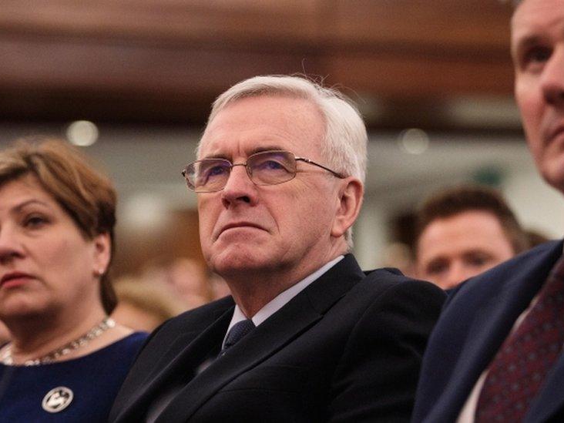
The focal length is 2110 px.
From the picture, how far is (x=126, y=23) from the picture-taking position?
11.2 m

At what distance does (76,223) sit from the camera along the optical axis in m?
5.18

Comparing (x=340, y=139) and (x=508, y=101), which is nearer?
(x=340, y=139)

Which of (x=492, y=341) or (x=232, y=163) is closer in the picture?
(x=492, y=341)

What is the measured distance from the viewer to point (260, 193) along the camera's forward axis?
13.5 feet

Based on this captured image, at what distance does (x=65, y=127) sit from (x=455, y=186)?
20.6 ft

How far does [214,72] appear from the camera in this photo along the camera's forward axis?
37.5 ft

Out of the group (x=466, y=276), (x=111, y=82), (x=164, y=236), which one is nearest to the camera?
(x=466, y=276)

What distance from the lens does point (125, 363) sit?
492 cm

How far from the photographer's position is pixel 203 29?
11.3 metres

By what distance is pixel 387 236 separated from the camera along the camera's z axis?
23.7 metres

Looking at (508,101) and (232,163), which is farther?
(508,101)

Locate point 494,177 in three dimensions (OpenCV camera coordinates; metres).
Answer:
(1.84, -0.29, 18.31)

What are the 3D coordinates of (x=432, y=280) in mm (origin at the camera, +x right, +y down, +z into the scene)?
(454, 207, 6362)

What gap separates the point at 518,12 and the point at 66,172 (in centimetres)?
248

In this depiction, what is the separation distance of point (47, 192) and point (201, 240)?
3.02ft

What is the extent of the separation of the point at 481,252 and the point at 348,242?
173 cm

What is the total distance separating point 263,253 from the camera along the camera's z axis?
402 centimetres

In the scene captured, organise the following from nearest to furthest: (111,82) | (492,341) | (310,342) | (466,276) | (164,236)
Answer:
(492,341)
(310,342)
(466,276)
(111,82)
(164,236)

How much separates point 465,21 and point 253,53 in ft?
4.09

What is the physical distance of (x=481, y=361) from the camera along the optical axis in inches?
115

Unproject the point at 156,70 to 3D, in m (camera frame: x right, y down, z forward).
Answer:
(-0.68, -0.76, 11.41)

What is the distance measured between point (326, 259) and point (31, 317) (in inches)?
40.9
